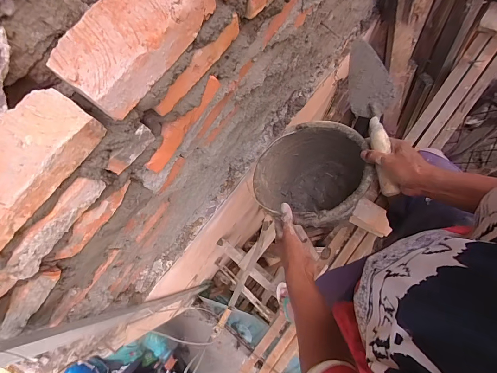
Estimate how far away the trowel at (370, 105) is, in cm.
58.6
